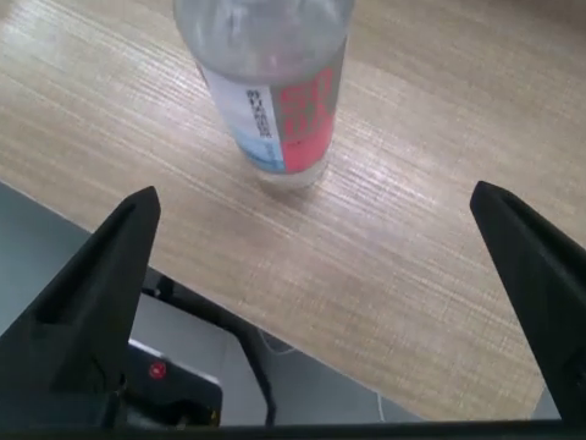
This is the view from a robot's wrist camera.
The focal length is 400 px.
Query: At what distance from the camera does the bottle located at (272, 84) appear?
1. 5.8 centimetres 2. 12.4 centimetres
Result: 2
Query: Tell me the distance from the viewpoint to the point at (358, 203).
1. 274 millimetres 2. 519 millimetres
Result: 1
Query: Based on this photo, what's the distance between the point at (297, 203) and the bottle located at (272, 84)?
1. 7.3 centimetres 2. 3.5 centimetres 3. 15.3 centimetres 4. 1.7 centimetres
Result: 3
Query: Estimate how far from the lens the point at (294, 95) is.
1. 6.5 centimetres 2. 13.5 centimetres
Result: 2
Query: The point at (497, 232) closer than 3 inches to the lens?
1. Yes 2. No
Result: 2
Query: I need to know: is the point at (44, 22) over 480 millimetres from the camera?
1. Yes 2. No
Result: 2
